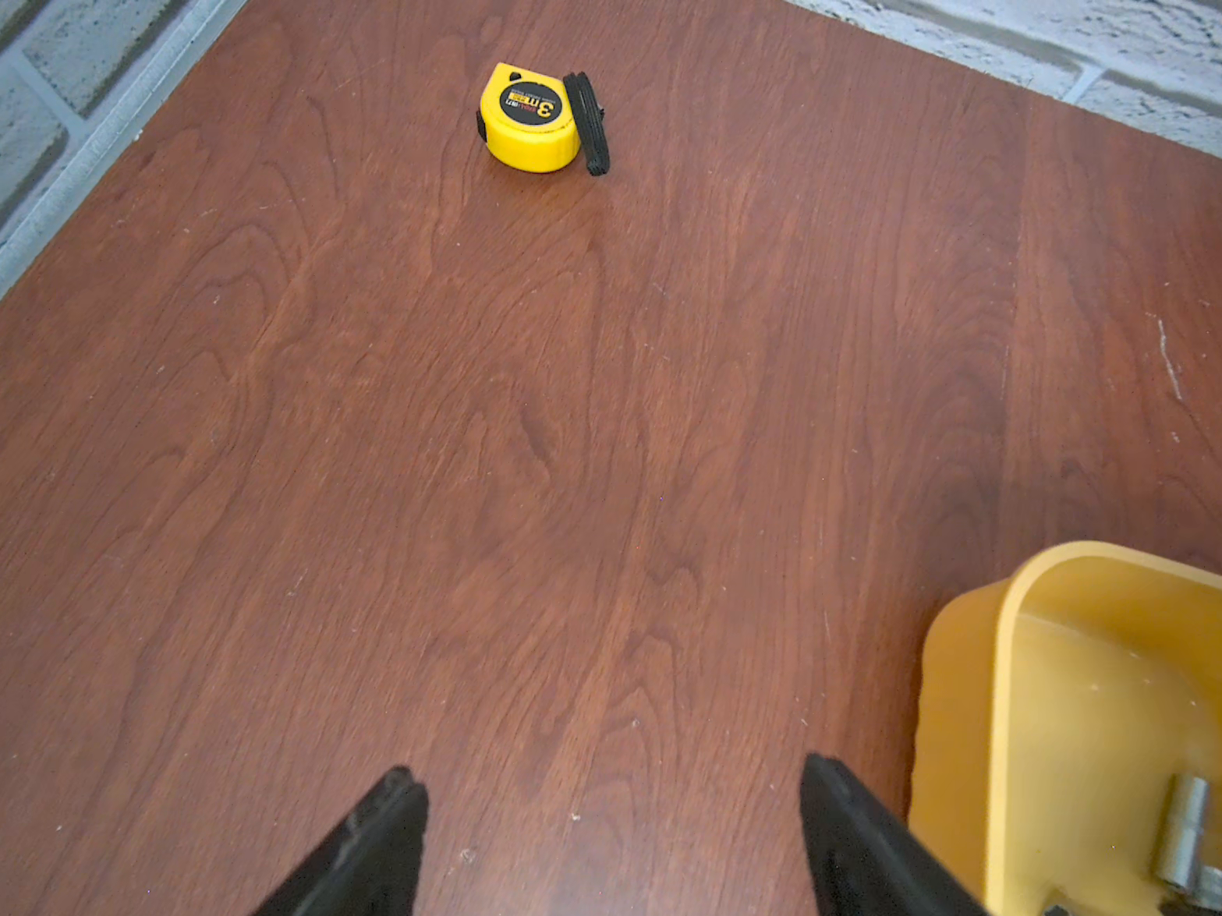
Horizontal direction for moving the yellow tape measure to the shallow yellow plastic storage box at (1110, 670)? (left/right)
right
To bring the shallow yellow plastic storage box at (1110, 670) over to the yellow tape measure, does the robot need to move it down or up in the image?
up
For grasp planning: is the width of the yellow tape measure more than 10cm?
no
